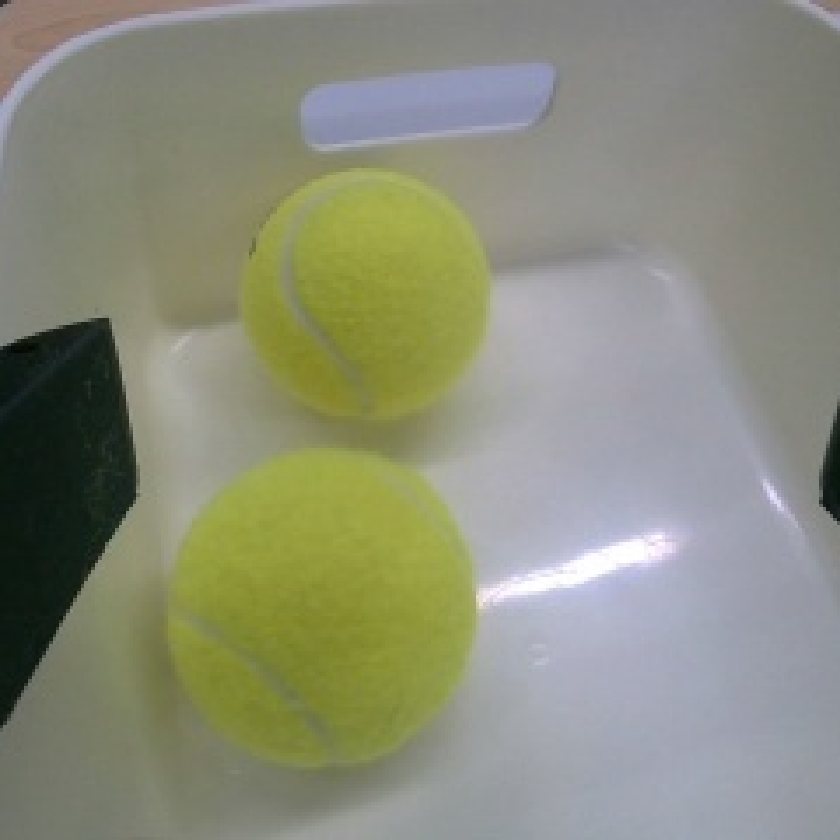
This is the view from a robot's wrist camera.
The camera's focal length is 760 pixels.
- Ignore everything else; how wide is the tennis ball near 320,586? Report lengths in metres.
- 0.06 m
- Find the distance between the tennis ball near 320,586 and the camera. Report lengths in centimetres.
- 15 cm
